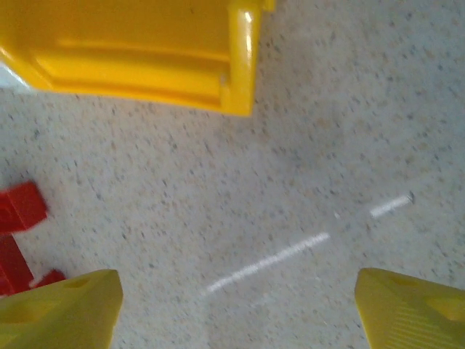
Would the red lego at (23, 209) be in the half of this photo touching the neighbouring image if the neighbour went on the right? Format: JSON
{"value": "no"}
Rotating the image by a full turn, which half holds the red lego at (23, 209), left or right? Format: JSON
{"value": "left"}
